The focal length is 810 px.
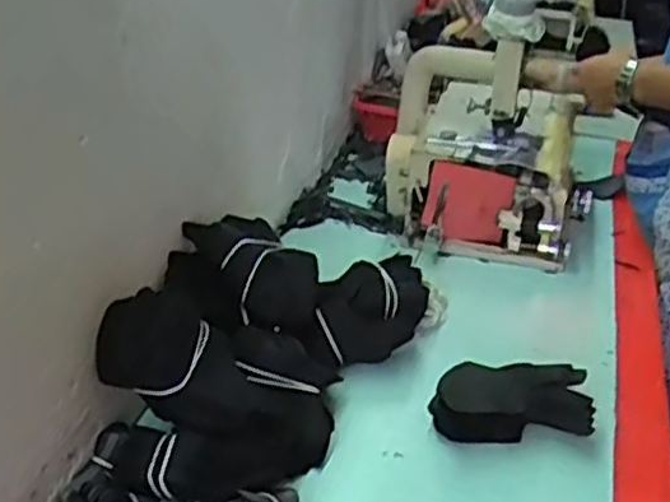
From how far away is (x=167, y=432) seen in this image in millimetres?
759

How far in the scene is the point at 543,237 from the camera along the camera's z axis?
1.14 metres

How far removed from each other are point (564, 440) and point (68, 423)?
1.593ft

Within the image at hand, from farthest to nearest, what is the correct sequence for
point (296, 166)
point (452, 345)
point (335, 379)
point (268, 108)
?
point (268, 108), point (296, 166), point (452, 345), point (335, 379)

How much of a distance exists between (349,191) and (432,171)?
0.24 meters

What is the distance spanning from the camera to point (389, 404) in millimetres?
878

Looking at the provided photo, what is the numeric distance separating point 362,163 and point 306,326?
2.105 ft

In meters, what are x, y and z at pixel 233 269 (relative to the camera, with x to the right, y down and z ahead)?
(-0.110, 0.020, 0.877)

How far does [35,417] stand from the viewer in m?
0.68

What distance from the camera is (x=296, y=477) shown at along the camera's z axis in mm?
783

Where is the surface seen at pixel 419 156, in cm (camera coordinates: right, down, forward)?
(12.3, -13.8, 117.6)

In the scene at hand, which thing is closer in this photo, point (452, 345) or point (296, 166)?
point (452, 345)

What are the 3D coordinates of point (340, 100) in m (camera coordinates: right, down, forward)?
(0.010, -0.261, 1.397)

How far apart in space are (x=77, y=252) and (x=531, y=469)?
1.582 ft

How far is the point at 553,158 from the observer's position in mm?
1148

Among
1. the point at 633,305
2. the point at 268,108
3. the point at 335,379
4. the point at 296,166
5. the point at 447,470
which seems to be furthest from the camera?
the point at 268,108

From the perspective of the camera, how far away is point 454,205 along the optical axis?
45.77 inches

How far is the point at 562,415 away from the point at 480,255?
1.283 ft

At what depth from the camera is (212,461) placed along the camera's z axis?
0.73 m

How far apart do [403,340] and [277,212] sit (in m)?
0.44

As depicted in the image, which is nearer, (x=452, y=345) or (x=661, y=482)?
(x=661, y=482)

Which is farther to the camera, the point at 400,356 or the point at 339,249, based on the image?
the point at 339,249

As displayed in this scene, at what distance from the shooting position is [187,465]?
2.330ft
